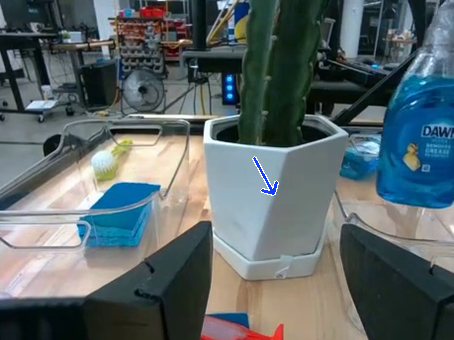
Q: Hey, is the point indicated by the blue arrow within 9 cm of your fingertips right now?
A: no
